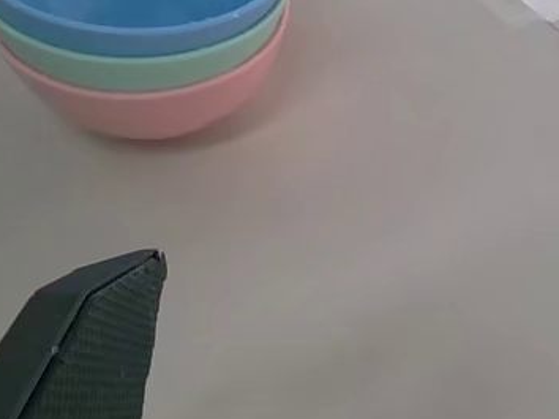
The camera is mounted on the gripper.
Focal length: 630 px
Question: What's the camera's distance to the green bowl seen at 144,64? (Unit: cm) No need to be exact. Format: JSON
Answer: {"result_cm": 23}

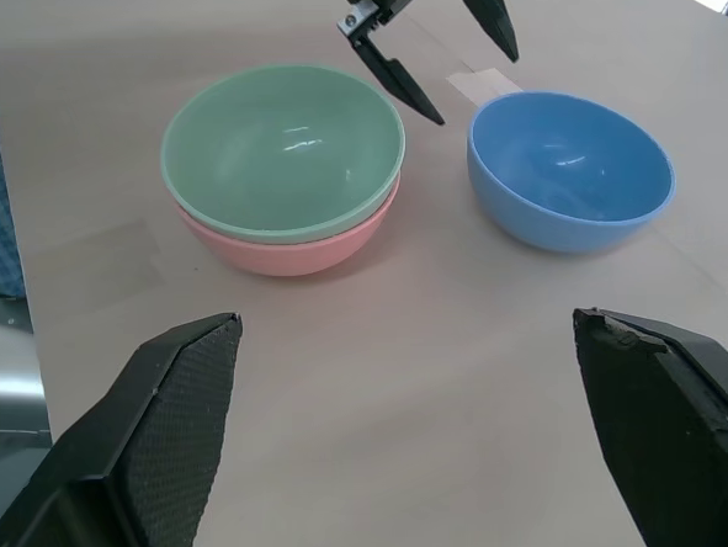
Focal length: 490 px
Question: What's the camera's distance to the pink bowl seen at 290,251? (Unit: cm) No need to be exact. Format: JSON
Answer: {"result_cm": 25}

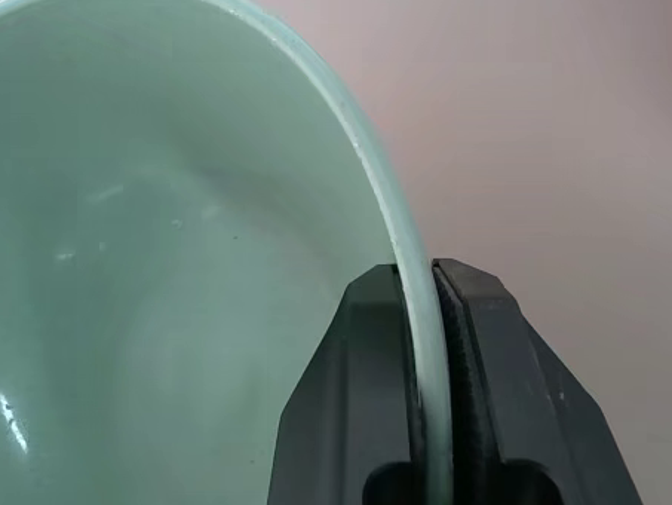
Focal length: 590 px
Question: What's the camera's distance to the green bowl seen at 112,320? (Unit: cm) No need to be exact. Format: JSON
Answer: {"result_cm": 14}

